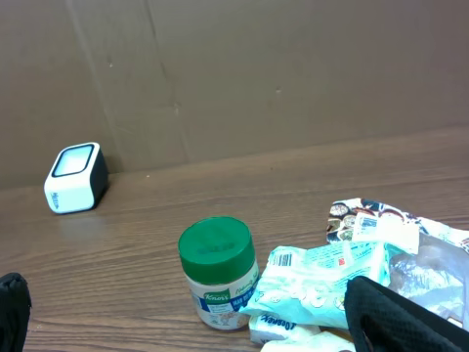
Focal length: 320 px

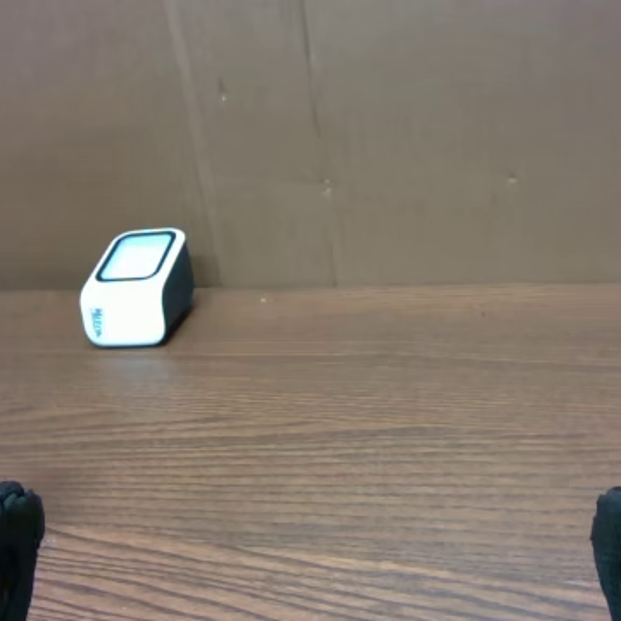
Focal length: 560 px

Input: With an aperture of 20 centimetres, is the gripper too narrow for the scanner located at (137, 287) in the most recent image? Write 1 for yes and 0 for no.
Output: 0
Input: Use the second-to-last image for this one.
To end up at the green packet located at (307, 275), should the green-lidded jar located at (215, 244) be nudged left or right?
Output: Right
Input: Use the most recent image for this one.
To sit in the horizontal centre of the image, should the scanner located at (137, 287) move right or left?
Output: Right
